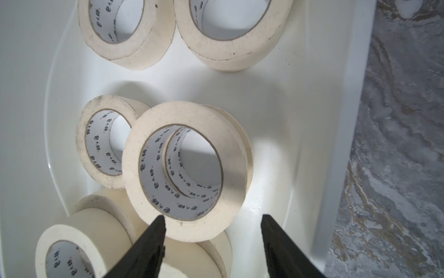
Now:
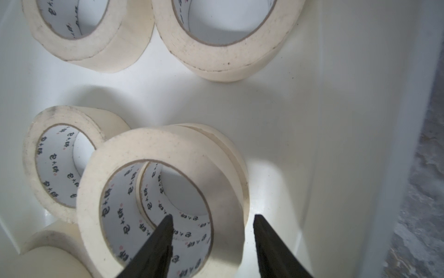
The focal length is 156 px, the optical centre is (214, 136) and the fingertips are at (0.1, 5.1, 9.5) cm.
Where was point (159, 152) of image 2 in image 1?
[182, 118]
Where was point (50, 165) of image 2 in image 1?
[94, 144]
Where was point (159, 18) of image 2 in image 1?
[180, 23]
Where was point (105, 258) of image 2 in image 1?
[142, 202]
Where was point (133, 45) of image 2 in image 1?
[159, 45]
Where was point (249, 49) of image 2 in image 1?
[250, 41]
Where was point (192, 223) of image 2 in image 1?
[206, 190]
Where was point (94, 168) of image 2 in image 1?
[135, 133]
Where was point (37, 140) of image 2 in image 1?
[87, 123]
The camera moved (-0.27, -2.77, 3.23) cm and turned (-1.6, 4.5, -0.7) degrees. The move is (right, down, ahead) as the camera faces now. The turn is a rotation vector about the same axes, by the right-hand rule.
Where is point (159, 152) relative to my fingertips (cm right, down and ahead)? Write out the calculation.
Match in image 1: (182, 118)
Lens distortion: small
With the camera's turn undone = (182, 118) rotated by (1.6, -4.5, 0.7) degrees = (169, 113)
Parallax in y = 113 − 152 = -39 px
Pixels from centre = 113 − 136 = -23 px
Depth = (focal length × move down − pixels from centre × move ahead) ÷ parallax = (156 × (-2.77) − (-23) × 3.23) ÷ (-39) = (-432.12 − (-74.29)) ÷ (-39) = -357.83 ÷ (-39) = 9.2 cm
Right of the camera = (x − centre x) × depth ÷ focal length = (159 − 214) × 9.2 ÷ 156 = -3.2 cm
Down from the camera = (y − centre y) × depth ÷ focal length = (152 − 136) × 9.2 ÷ 156 = 0.9 cm
Offset = (right, down, depth) − fingertips = (-3.2, 0.9, 9.2) − (0.1, 5.1, 9.5) = (-3.3, -4.2, -0.3) cm
Would the fingertips close on that exact spot? no
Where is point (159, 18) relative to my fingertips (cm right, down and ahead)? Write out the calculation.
Match in image 1: (180, 23)
Lens distortion: small
With the camera's turn undone = (180, 23) rotated by (1.6, -4.5, 0.7) degrees = (168, 13)
Parallax in x = 168 − 159 = 9 px, too small to triangulate
Depth by eye ≈ 12.4 cm
Right of the camera ≈ -4.4 cm
Down from the camera ≈ -8.7 cm
Offset = (right, down, depth) − fingertips = (-4.4, -8.7, 12.4) − (0.1, 5.1, 9.5) = (-4.5, -13.8, 2.9) cm
Would the fingertips close on that exact spot? no
